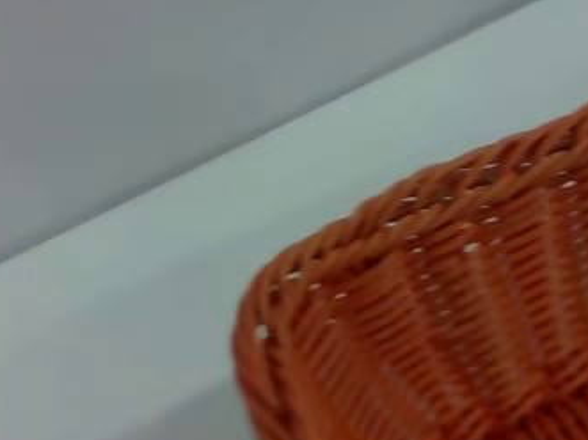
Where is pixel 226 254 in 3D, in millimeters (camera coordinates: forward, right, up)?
(484, -30, -16)

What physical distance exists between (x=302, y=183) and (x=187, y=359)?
0.102 meters

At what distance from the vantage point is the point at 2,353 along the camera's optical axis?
473 millimetres

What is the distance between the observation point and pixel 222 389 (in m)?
0.439

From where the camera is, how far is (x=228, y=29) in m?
0.472

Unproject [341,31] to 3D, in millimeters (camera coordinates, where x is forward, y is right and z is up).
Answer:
(506, 22, 88)

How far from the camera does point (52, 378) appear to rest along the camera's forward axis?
0.460 meters

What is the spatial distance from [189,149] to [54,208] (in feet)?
0.226

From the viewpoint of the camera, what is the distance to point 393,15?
514 mm

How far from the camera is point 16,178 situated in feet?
1.553

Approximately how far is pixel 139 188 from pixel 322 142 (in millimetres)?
90

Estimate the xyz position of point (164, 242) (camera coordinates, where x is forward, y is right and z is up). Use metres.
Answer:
(0.498, -0.060, -0.010)

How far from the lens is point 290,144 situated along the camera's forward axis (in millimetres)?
520

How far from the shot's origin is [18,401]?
17.95 inches

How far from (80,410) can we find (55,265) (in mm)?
83

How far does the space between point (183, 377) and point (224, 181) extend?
0.108 meters

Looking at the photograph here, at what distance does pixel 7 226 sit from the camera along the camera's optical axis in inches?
19.33

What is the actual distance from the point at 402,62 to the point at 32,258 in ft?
0.665
